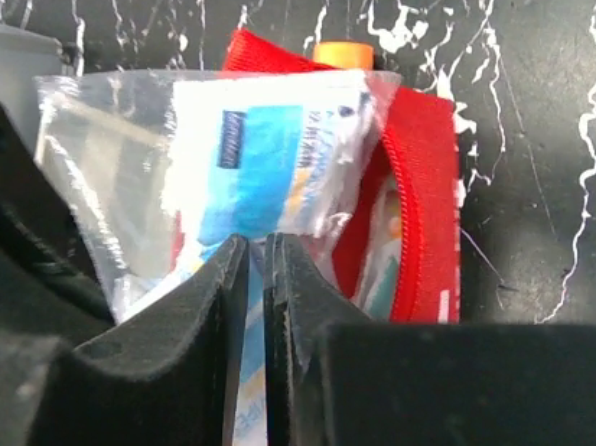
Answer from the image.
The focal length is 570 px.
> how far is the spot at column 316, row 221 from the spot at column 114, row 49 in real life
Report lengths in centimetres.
27.2
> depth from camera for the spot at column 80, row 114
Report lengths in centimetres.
36.0
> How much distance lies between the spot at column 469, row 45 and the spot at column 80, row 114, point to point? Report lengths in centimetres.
24.3
